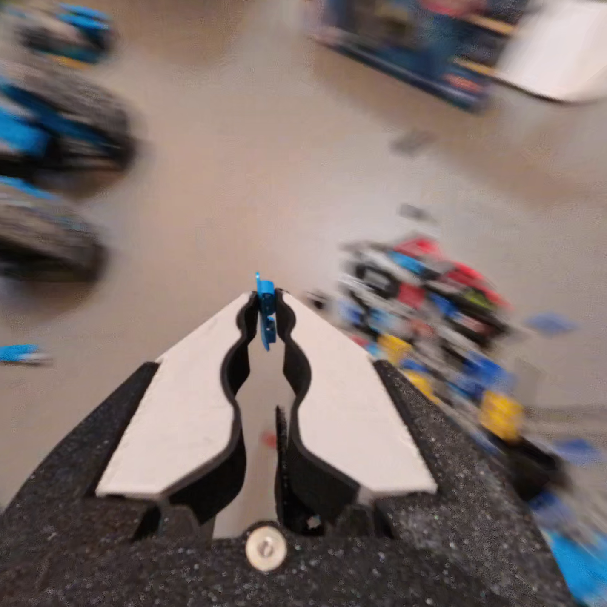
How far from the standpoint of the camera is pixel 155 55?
36.6cm

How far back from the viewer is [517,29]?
243 millimetres

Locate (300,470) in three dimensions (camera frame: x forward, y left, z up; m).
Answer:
(0.069, 0.001, -0.035)

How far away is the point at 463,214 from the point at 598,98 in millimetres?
131

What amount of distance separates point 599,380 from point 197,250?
272 millimetres

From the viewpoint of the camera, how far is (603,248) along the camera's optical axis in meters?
0.238

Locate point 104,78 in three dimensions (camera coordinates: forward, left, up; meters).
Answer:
(0.364, 0.215, 0.238)

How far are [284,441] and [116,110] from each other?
29.8cm

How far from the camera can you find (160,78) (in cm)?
35.2

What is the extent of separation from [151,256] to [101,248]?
0.049m

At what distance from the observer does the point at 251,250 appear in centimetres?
26.4

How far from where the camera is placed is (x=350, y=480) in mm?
64

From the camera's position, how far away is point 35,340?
0.253 metres

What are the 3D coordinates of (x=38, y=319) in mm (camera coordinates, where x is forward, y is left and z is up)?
(259, 219, -14)

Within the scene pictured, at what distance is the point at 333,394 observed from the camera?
0.084 meters

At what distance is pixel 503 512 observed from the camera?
6.1 centimetres
